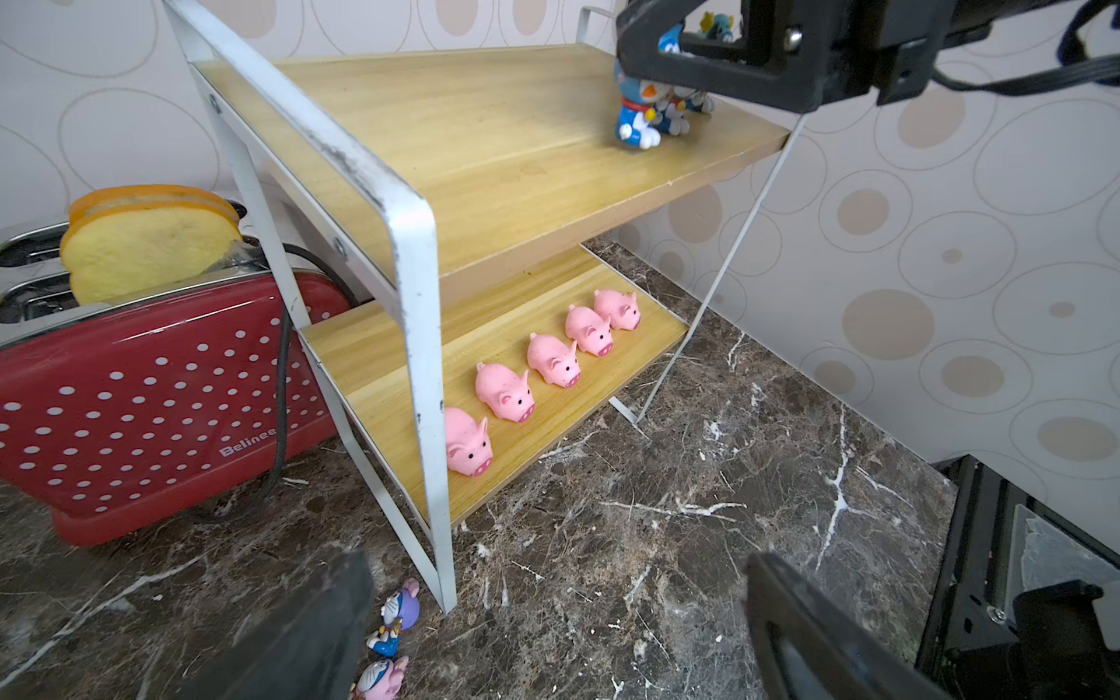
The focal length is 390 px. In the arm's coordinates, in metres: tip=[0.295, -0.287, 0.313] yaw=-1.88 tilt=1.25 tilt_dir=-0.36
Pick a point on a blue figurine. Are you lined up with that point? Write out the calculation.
Blue figurine: at (633, 114)
Spot straight below the gripper: below the image
Gap right in the image ≈ 0.030 m
Gap up in the image ≈ 0.175 m
Image right, in the arm's axes = (cos(yaw), sin(yaw)) = (cos(-1.88), sin(-1.88)) = (-0.304, -0.953)
Image up, in the arm's axes = (-sin(yaw), cos(yaw)) = (0.953, -0.304)
Move = gap right * image right + gap up * image up = 0.030 * (-0.304, -0.953) + 0.175 * (0.953, -0.304) = (0.158, -0.082) m
New position = tip + move = (0.295, -0.287) + (0.158, -0.082) = (0.453, -0.369) m
Length of the move = sqrt(0.158^2 + (-0.082)^2) = 0.178 m
Lined up (within 0.02 m)? 0.178 >= 0.02, so no
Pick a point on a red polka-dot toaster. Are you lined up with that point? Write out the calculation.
Red polka-dot toaster: at (152, 394)
Spot straight below the gripper: below the image
Gap right in the image ≈ -0.272 m
Gap up in the image ≈ 0.147 m
Image right, in the arm's axes = (cos(yaw), sin(yaw)) = (cos(-1.88), sin(-1.88)) = (-0.304, -0.953)
Image up, in the arm's axes = (-sin(yaw), cos(yaw)) = (0.953, -0.304)
Move = gap right * image right + gap up * image up = -0.272 * (-0.304, -0.953) + 0.147 * (0.953, -0.304) = (0.223, 0.215) m
New position = tip + move = (0.295, -0.287) + (0.223, 0.215) = (0.518, -0.072) m
Length of the move = sqrt(0.223^2 + 0.215^2) = 0.310 m
Lined up (within 0.02 m)? 0.310 >= 0.02, so no
